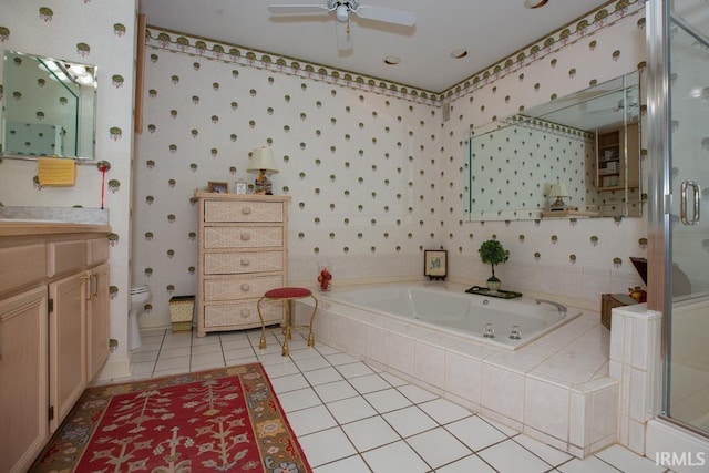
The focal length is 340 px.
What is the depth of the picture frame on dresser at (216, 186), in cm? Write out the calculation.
Endpoints: (207, 186), (228, 187)
Real size ≈ 19.9 cm
Size in pixels = √((228 - 207)² + (187 - 186)²) = 21 px
Depth = focal length · real size / size in pixels = 340 · 19.9 / 21 = 322.2 cm
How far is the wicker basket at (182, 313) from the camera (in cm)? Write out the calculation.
Endpoints: (181, 295), (181, 331)
Real size ≈ 32.0 cm
Size in pixels = 331 - 295 = 36 px
Depth = focal length · real size / size in pixels = 340 · 32.0 / 36 = 302.2 cm
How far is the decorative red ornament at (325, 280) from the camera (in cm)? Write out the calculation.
Endpoints: (326, 268), (322, 291)
Real size ≈ 23.8 cm
Size in pixels = √((326 - 322)² + (291 - 268)²) = 23 px
Depth = focal length · real size / size in pixels = 340 · 23.8 / 23 = 351.8 cm
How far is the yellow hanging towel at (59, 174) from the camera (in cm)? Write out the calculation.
Endpoints: (37, 172), (76, 172)
Real size ≈ 23.3 cm
Size in pixels = 76 - 37 = 39 px
Depth = focal length · real size / size in pixels = 340 · 23.3 / 39 = 203.1 cm
